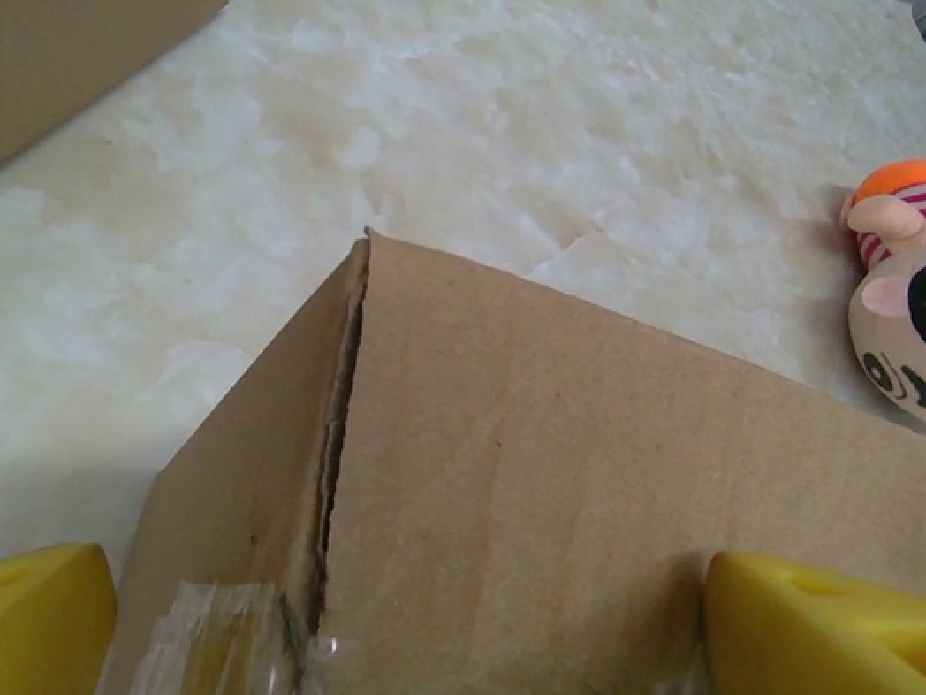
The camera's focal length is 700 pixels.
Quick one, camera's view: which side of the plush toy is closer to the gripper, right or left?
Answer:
left
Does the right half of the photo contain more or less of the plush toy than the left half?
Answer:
more
